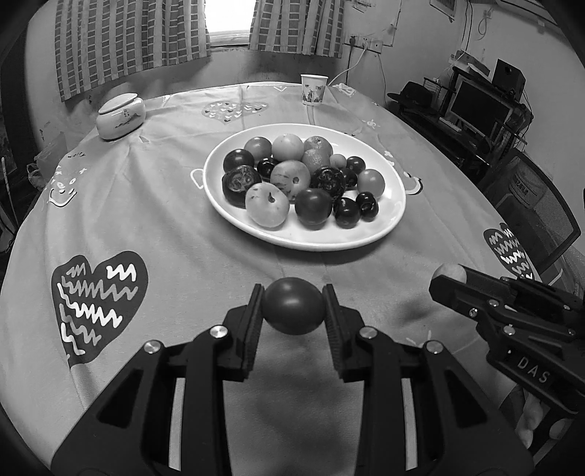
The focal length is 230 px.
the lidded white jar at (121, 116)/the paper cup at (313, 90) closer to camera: The lidded white jar
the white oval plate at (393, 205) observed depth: 25.6 cm
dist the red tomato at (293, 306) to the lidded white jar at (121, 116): 54.2 cm
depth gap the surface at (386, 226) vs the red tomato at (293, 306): 11.9 cm
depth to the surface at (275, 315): 10.0 cm
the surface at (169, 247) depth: 21.1 cm
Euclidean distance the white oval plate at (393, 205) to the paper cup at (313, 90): 41.7 cm
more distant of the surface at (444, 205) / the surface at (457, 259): The surface at (444, 205)
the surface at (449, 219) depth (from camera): 28.0 cm
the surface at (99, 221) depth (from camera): 21.9 cm
